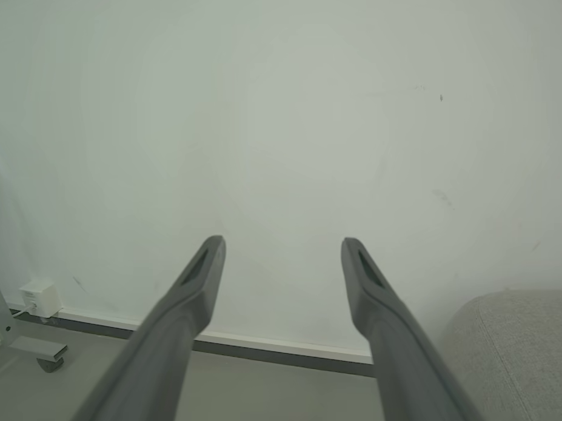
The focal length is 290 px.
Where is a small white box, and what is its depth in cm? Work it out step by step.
Position in the image: (39, 292)
Opposite edges: (34, 280), (48, 316)
Size in pixels = √((48 - 34)² + (316 - 280)²) = 39 px
Actual size ≈ 11.3 cm
Depth = focal length · actual size / size in pixels = 290 · 11.3 / 39 = 84.0 cm
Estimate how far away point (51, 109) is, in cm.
63.4
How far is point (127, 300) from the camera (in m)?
0.80
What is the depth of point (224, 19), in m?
0.49
